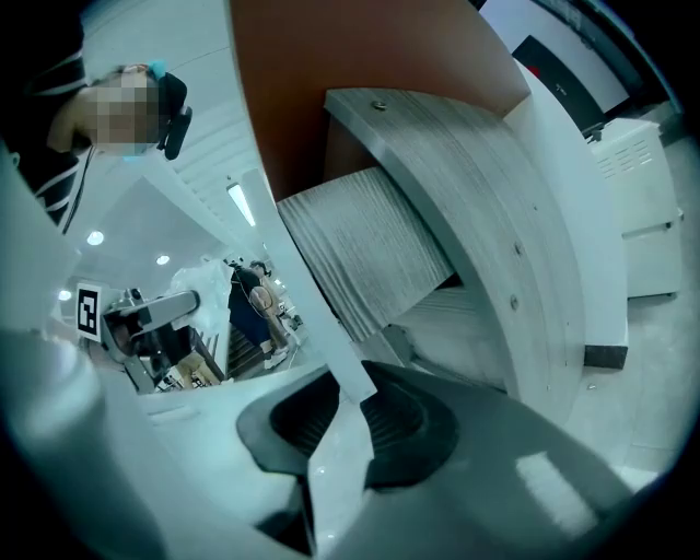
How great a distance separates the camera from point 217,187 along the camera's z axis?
1.938 m

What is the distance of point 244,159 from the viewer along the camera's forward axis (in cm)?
184.4

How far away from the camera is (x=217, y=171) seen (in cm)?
171.0
